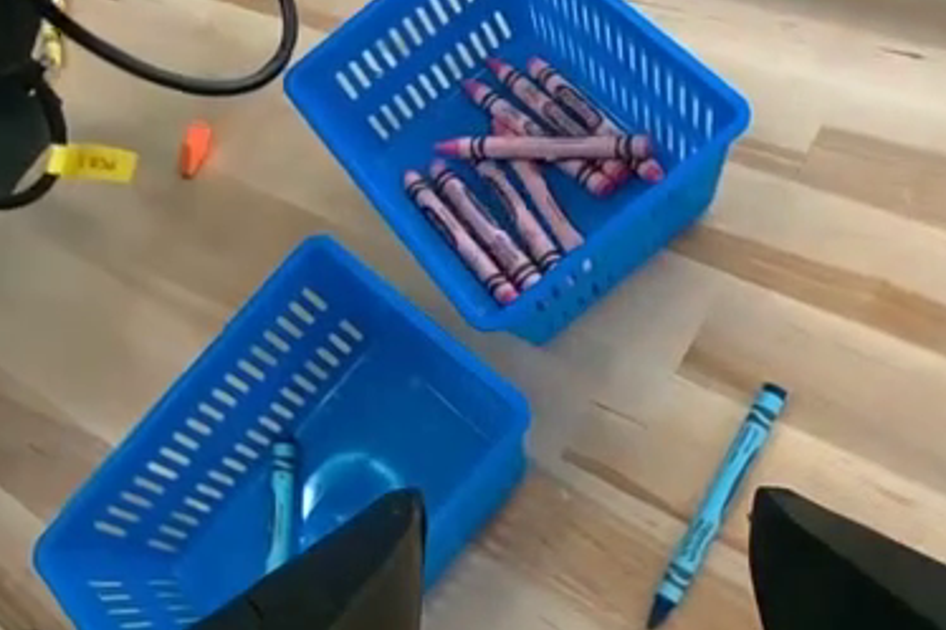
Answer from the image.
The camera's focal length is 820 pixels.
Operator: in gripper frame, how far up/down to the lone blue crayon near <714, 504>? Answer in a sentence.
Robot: The up/down offset of the lone blue crayon near <714, 504> from the tool axis, in the gripper's frame, is 8.0 cm down.
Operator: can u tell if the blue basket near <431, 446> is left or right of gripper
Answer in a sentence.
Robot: Pretty sure it's left.
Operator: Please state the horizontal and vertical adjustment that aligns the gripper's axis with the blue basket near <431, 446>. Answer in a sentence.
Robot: The sideways and vertical offset from the gripper's axis to the blue basket near <431, 446> is 4.6 cm to the left and 7.9 cm down.
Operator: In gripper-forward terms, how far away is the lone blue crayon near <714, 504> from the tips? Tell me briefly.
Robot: Estimated 14.8 cm.
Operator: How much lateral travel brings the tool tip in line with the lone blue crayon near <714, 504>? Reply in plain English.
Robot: For the lone blue crayon near <714, 504>: 5.4 cm to the right.
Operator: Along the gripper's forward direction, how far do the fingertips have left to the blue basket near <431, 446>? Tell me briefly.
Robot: 19.0 cm forward.
